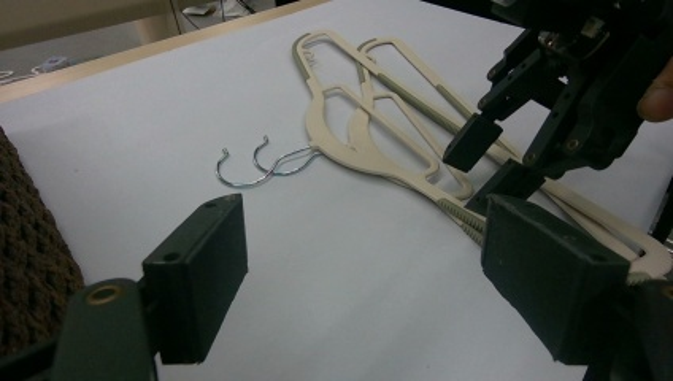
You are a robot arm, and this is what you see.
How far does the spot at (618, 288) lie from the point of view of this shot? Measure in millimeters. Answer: 64 millimeters
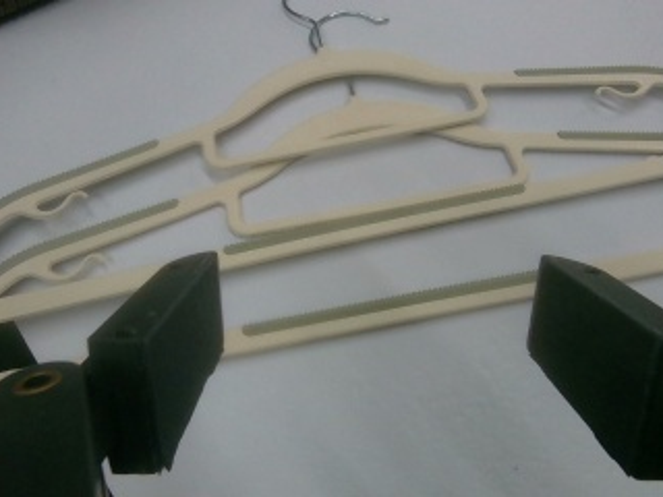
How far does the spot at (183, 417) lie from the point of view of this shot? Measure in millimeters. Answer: 78 millimeters
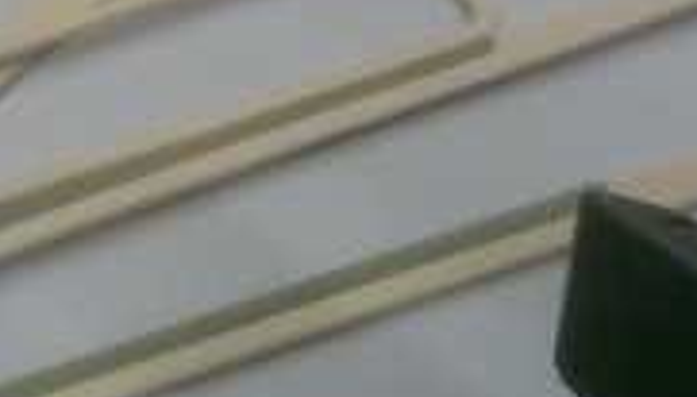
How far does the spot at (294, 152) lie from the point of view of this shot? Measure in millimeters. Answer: 208 millimeters
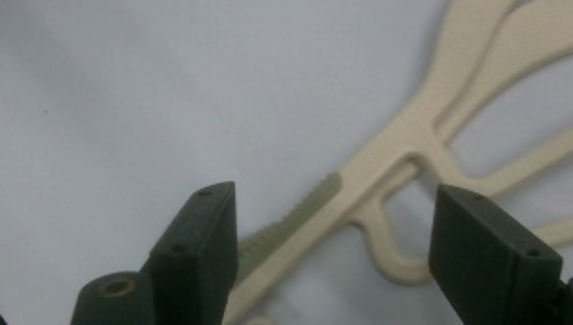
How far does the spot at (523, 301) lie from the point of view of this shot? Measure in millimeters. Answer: 66 millimeters
